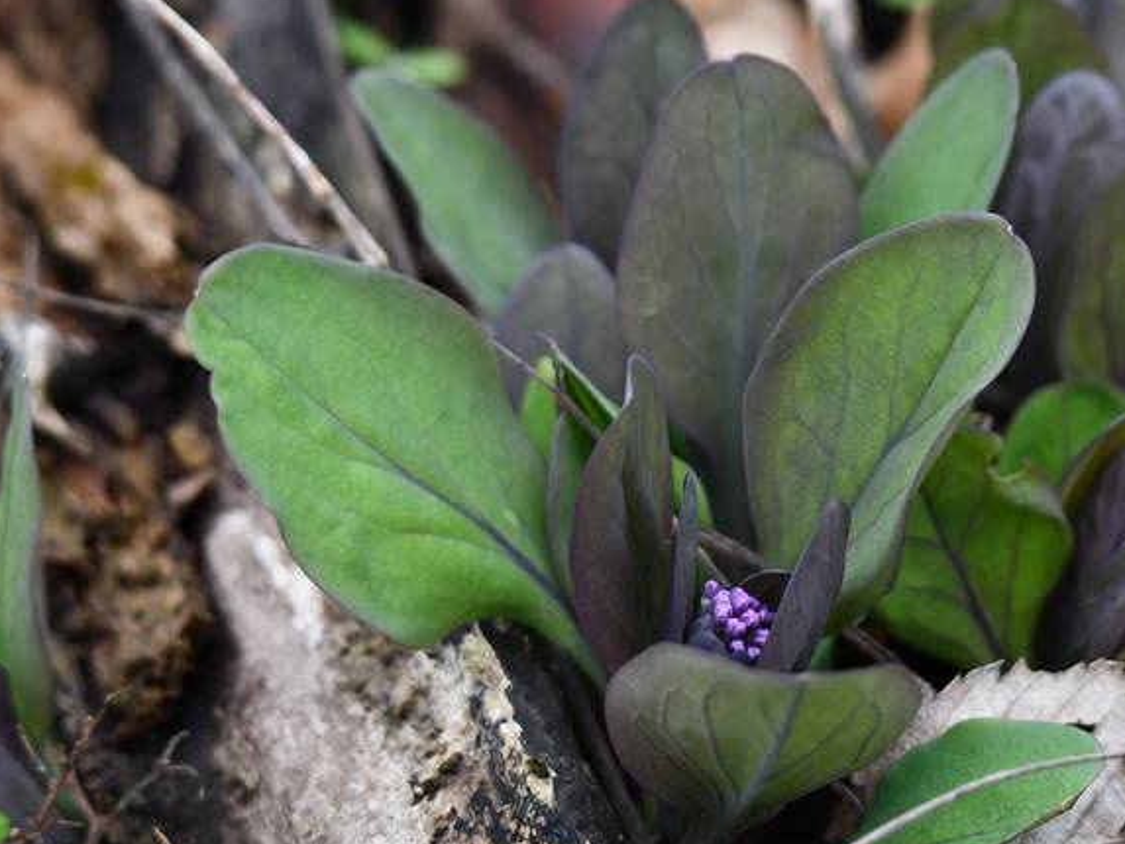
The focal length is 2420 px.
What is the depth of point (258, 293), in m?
0.282
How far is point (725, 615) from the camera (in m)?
0.279
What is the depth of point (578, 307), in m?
0.318
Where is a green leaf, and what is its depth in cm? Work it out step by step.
Position in the image: (727, 246)
Edge pixels: (719, 525), (754, 57)
Size in the image = sqrt((754 - 719)**2 + (525 - 57)**2) = 469 px
Actual size ~ 6.0 cm
Depth = focal length * actual size / size in the image = 2420 * 6.0 / 469 = 31.0 cm
